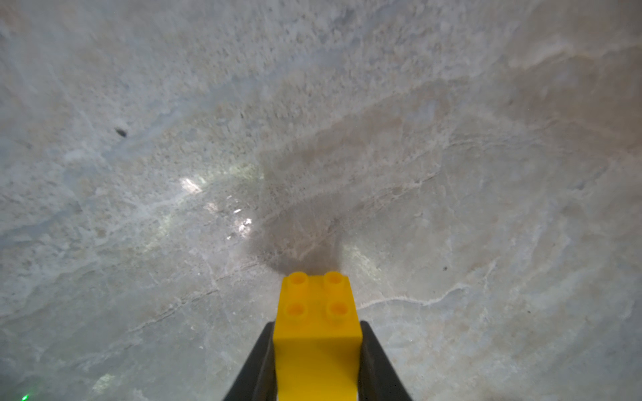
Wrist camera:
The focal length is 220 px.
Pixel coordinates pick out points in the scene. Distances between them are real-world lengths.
As the crow flies, point (345, 80) to point (280, 341) is 95 mm.
The 3D distance between point (54, 49) and point (339, 142) comes to 109 mm.
From the camera's viewpoint, the closer of point (339, 142) and point (280, 341) is point (280, 341).
The distance separating point (285, 330) and point (541, 382) is roughly 209 mm.
In this image, the depth of point (166, 197) is roughly 100 mm.
Point (345, 80) sits 90 mm from the camera.
